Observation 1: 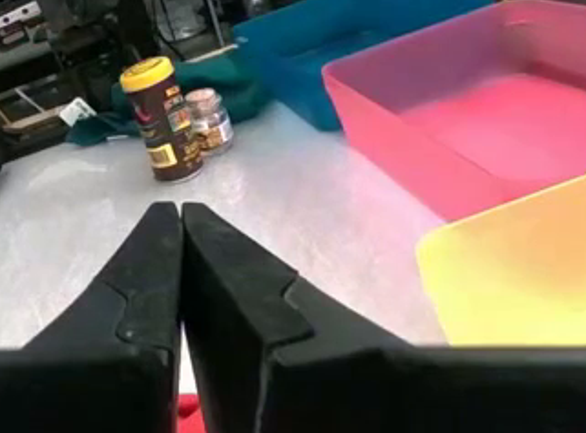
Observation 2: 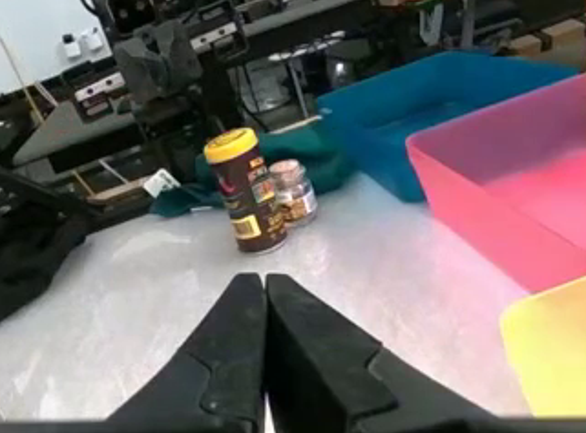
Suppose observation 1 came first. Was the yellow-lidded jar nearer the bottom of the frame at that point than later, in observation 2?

No.

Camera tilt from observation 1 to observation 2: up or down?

Up.

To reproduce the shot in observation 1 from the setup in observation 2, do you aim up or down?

Down.

